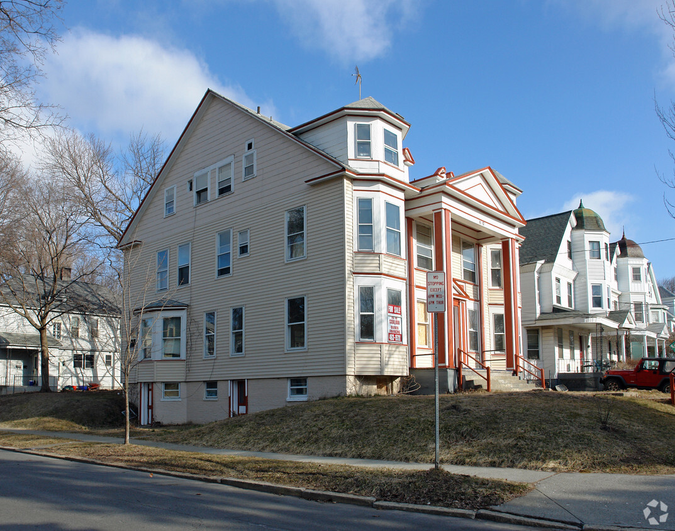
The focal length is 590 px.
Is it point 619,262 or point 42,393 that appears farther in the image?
point 619,262

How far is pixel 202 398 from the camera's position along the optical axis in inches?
916

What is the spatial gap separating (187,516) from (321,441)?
6405 millimetres

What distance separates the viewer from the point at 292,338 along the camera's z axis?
795 inches

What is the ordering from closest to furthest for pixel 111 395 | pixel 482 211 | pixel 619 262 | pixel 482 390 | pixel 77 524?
pixel 77 524, pixel 482 390, pixel 482 211, pixel 111 395, pixel 619 262

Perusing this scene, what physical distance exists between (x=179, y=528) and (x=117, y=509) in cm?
150

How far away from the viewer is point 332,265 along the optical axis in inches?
755

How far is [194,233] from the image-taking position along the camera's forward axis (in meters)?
25.0

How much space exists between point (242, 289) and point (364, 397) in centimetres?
704

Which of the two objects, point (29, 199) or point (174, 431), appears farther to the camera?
point (29, 199)

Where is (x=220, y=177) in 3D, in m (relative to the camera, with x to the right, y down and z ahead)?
(-4.83, -3.62, 24.16)

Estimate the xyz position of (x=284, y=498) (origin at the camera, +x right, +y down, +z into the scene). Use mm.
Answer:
(-822, 3626, 9102)

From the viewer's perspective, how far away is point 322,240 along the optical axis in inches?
774

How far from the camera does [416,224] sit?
2202 centimetres

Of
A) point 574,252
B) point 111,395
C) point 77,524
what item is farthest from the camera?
point 574,252

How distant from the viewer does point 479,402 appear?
48.3 feet

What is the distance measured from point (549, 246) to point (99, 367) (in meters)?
35.2

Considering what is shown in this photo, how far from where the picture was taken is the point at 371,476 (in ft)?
31.9

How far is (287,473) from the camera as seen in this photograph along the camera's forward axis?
34.7ft

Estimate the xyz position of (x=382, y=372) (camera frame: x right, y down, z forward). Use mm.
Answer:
(1431, 3417, 18750)

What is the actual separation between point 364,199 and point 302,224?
2.44m

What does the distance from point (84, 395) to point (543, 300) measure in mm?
25755

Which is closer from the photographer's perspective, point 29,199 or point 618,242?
point 29,199
